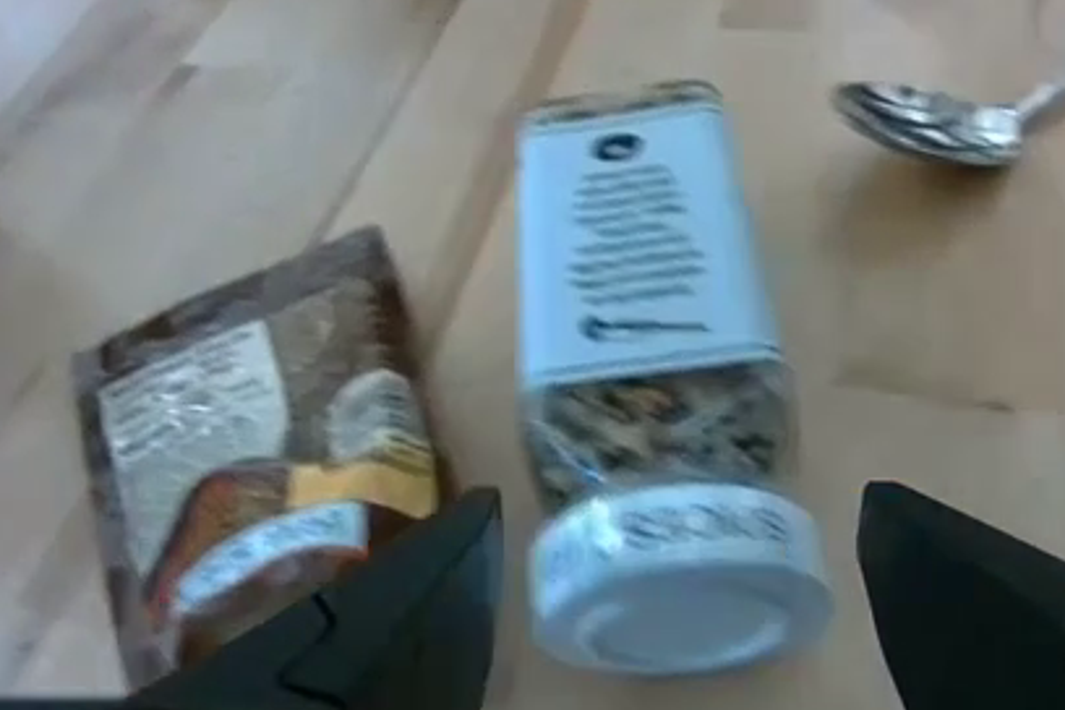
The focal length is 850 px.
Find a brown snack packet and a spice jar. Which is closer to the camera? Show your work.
Brown snack packet: at (264, 471), depth ≈ 14.4 cm
Spice jar: at (677, 559), depth ≈ 10.9 cm
Compare the depths: 10.9 < 14.4
Closer to the camera: spice jar
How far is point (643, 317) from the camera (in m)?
0.134
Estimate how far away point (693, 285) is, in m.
0.137
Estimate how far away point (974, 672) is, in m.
0.079
